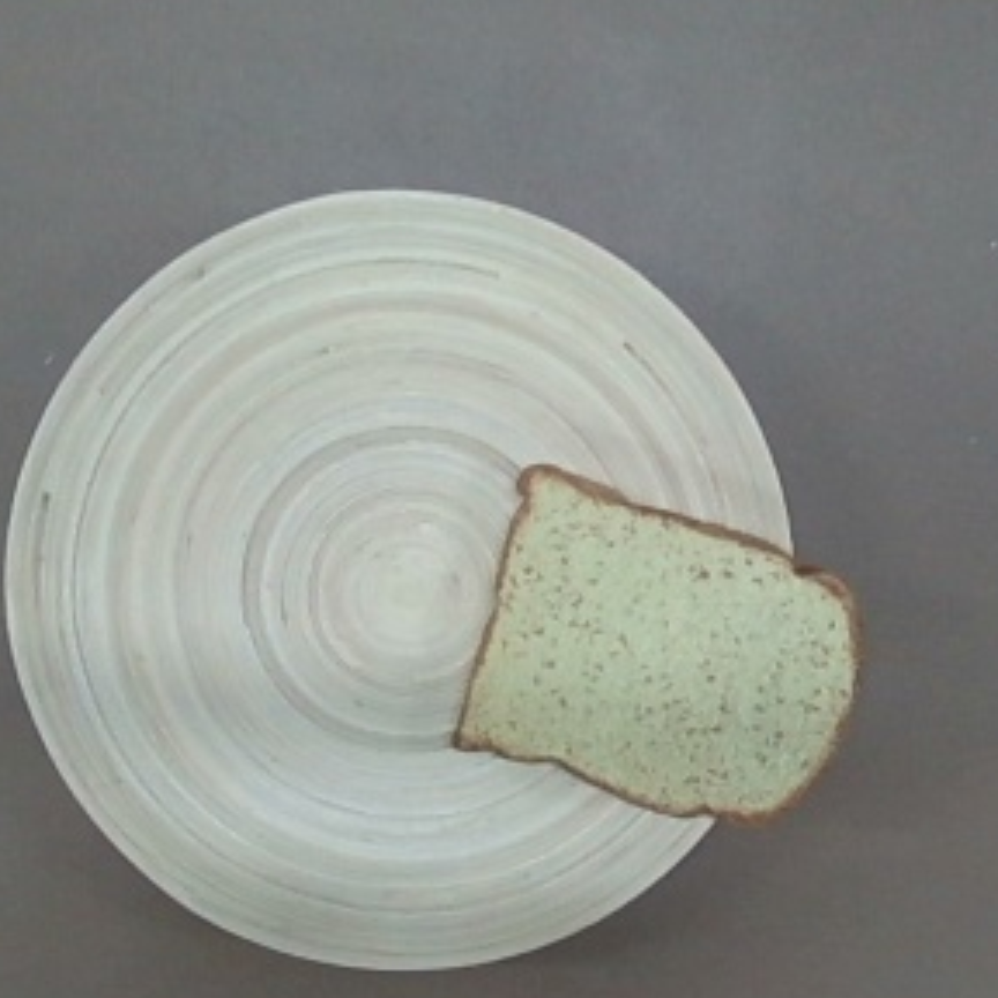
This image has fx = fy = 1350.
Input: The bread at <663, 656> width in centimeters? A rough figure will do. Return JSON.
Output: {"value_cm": 14}
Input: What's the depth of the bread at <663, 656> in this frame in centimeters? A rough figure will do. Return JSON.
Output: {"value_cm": 51}
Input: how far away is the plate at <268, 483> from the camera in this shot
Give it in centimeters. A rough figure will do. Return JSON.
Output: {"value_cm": 53}
